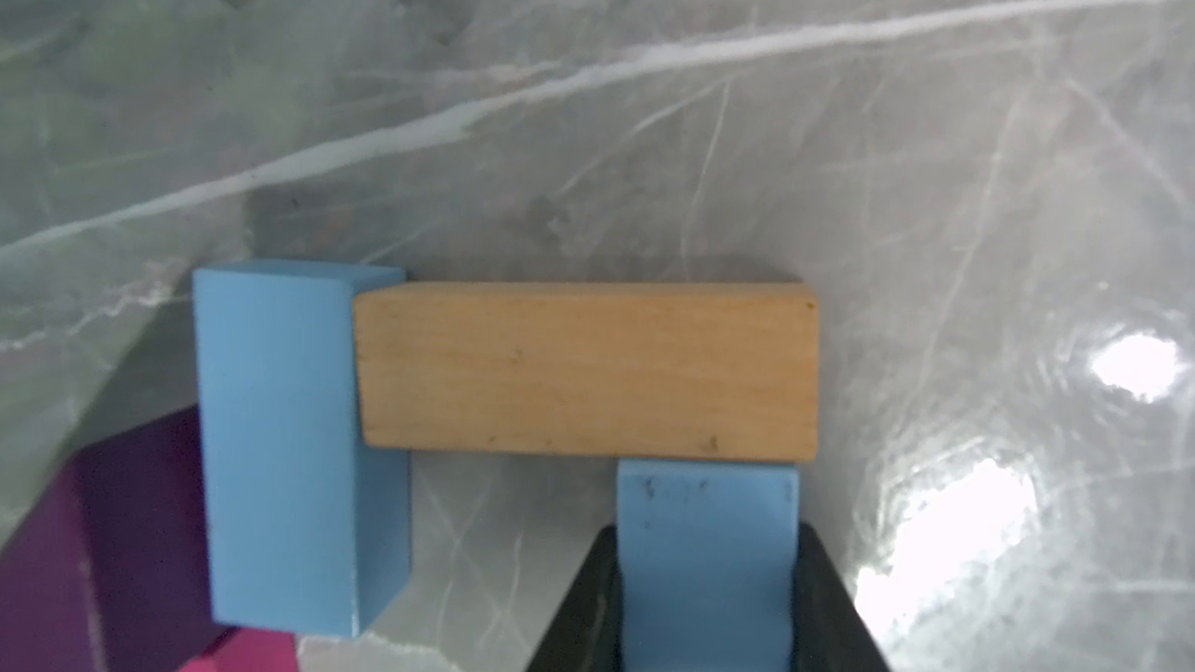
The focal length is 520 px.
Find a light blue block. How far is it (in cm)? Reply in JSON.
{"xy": [705, 497], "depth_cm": 7.5}
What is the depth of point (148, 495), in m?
0.081
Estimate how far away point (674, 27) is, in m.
0.082
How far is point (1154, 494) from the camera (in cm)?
8.4
